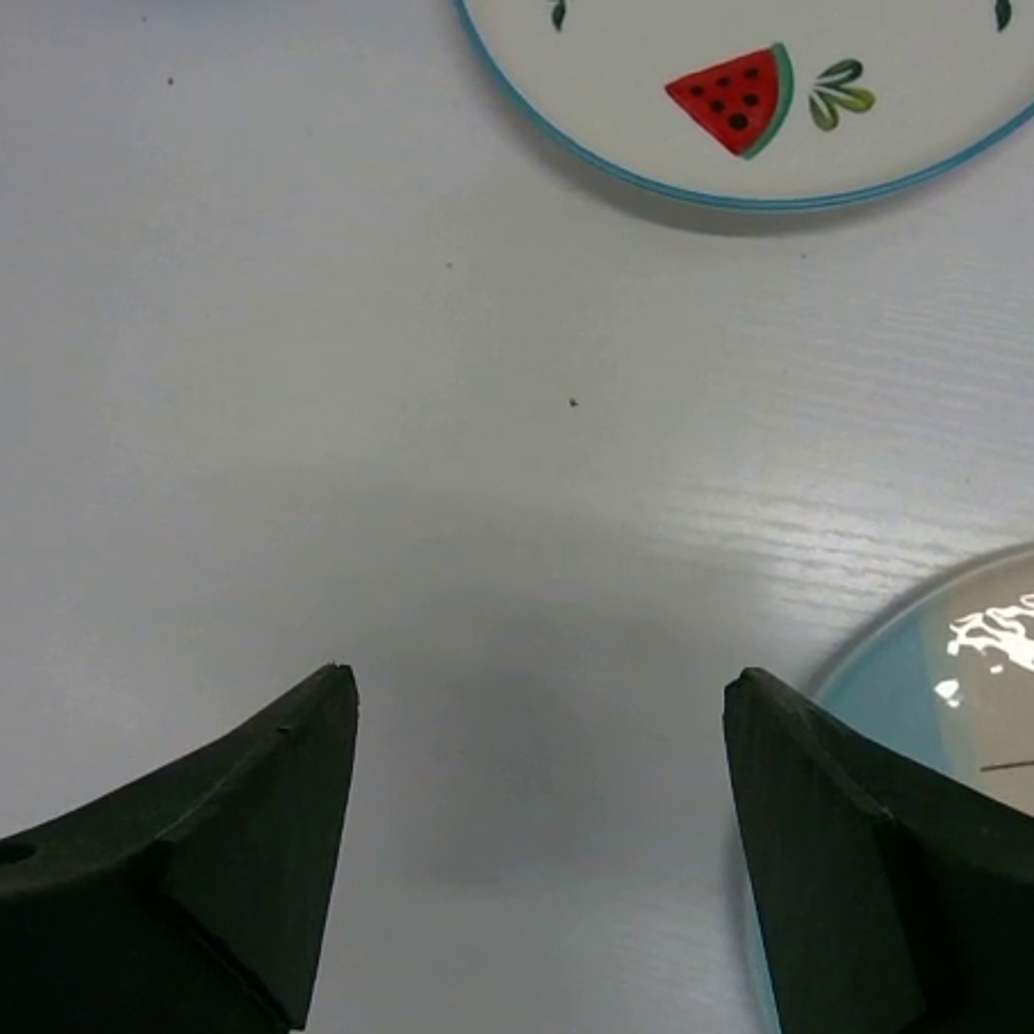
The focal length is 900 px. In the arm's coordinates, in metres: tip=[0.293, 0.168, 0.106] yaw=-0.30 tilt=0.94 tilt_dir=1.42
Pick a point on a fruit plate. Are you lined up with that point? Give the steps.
Fruit plate: pixel (734, 103)
Going straight down, the gripper lands at: (624, 656)
Error right in the image ≈ 0.036 m
Error up in the image ≈ 0.163 m
Image right, in the arm's axes = (cos(yaw), sin(yaw)) = (cos(-0.30), sin(-0.30)) = (0.955, -0.296)
Image up, in the arm's axes = (-sin(yaw), cos(yaw)) = (0.296, 0.955)
Move = error right × image right + error up × image up = 0.036 × (0.955, -0.296) + 0.163 × (0.296, 0.955) = (0.083, 0.145) m
Target = tip + move = (0.293, 0.168) + (0.083, 0.145) = (0.376, 0.313) m
Distance to move = √(0.083² + 0.145²) = 0.167 m
Lined up (within 0.02 m)? 0.167 ≥ 0.02, so no
